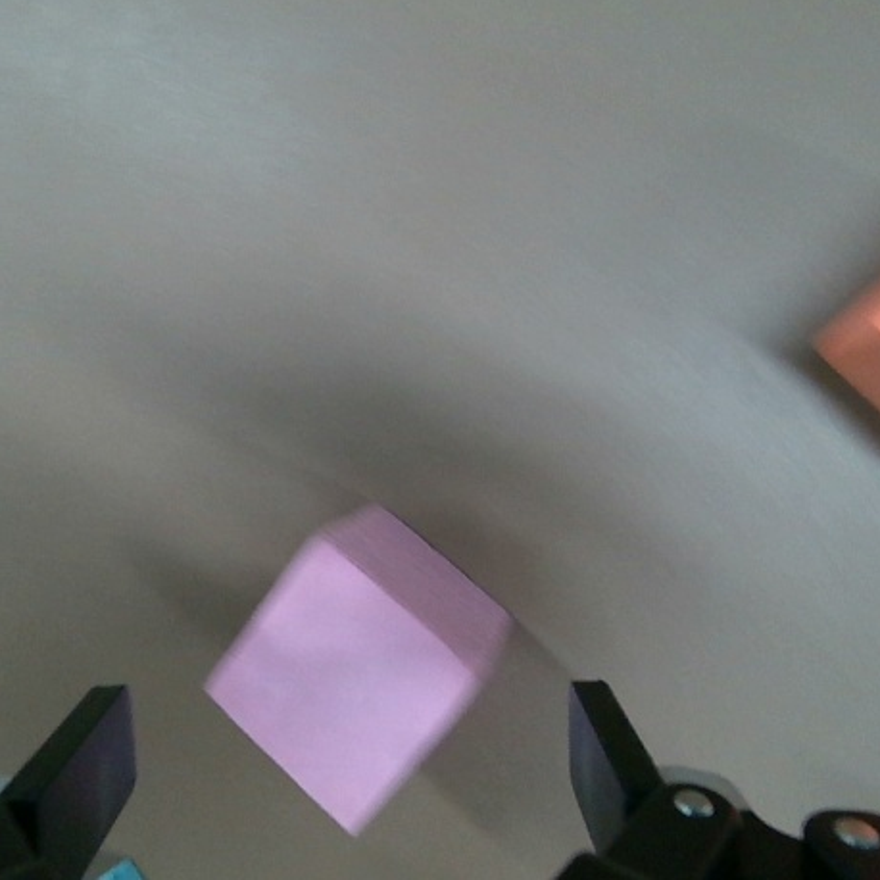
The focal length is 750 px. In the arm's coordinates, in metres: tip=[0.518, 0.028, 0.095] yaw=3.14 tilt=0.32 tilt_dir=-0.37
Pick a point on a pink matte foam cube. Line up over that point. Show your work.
Pink matte foam cube: pixel (369, 648)
Spot straight below the gripper: (399, 644)
Error right in the image ≈ -0.008 m
Error up in the image ≈ -0.002 m
Image right, in the arm's axes = (cos(yaw), sin(yaw)) = (cos(3.14), sin(3.14)) = (-1.000, 0.002)
Image up, in the arm's axes = (-sin(yaw), cos(yaw)) = (-0.002, -1.000)
Move = error right × image right + error up × image up = -0.008 × (-1.000, 0.002) + (-0.002) × (-0.002, -1.000) = (0.008, 0.002) m
Goal = tip + move = (0.518, 0.028) + (0.008, 0.002) = (0.526, 0.030) m
Length of the move = √(0.008² + 0.002²) = 0.008 m
Already lined up (within 0.02 m)? 0.008 < 0.02, so yes
